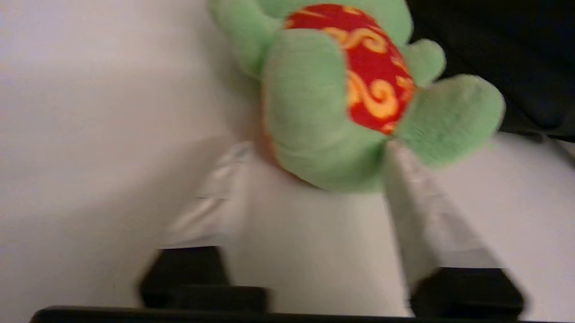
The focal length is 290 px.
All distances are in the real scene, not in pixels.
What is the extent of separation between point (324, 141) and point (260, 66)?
0.194 ft

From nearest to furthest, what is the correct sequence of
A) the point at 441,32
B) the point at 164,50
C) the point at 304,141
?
the point at 304,141 → the point at 164,50 → the point at 441,32

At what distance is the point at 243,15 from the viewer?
0.156 m

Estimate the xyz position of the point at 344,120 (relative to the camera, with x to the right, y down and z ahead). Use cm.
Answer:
(2.7, -2.1, 13.9)

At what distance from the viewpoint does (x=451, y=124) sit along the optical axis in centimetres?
14.8

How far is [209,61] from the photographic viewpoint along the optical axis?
195 millimetres

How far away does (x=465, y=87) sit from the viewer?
14.8 centimetres

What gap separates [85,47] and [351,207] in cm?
17.8

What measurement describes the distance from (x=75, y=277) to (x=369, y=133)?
133mm

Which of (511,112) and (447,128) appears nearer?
(447,128)

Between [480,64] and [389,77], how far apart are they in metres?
0.188

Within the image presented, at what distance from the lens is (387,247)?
0.480 feet

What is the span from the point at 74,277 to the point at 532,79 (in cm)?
34.6

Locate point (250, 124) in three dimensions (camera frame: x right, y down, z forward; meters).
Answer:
(-0.021, -0.024, 0.171)

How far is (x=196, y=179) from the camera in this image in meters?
0.136

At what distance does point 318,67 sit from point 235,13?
6.6 cm

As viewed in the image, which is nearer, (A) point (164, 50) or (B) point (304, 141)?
(B) point (304, 141)

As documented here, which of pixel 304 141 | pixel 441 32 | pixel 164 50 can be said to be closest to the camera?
pixel 304 141

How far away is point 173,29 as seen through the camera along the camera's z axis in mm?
205

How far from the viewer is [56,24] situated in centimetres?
17.4

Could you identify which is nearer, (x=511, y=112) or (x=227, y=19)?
(x=227, y=19)

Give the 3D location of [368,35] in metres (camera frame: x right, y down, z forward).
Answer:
(0.042, -0.068, 0.151)

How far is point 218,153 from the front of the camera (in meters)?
0.150
